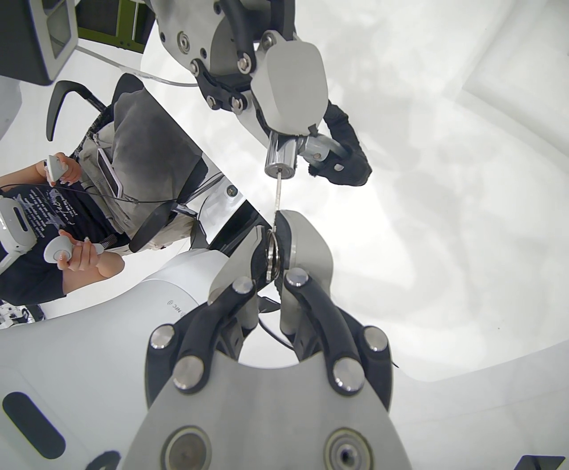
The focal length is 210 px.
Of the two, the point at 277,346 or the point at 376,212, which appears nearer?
the point at 376,212

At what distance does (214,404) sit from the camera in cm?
5.2

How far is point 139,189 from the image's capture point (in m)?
0.638

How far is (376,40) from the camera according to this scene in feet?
0.948

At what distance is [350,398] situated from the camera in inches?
2.10

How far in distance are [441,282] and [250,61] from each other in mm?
452

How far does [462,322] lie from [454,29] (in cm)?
48.0

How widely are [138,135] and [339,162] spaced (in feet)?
1.877

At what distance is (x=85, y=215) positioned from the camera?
2.138 ft

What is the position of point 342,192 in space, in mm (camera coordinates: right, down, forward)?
(120, -62, 389)

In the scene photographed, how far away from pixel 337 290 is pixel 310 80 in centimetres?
43.1

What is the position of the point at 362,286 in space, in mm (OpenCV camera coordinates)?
(178, 126, 439)

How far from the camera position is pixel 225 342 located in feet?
0.244

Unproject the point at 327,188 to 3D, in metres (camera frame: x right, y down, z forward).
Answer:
(0.094, -0.070, 0.398)

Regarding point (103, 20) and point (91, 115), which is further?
point (91, 115)

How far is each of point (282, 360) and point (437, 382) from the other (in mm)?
1060

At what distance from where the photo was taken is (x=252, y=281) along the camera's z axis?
8.7cm

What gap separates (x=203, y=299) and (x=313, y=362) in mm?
408

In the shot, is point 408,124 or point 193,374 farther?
point 408,124

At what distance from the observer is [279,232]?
10.8 cm

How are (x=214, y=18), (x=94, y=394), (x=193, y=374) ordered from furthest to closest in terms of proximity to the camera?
(x=94, y=394) → (x=214, y=18) → (x=193, y=374)

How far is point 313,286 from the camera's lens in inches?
3.30

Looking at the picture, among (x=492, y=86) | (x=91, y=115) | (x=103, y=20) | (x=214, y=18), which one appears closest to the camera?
(x=214, y=18)
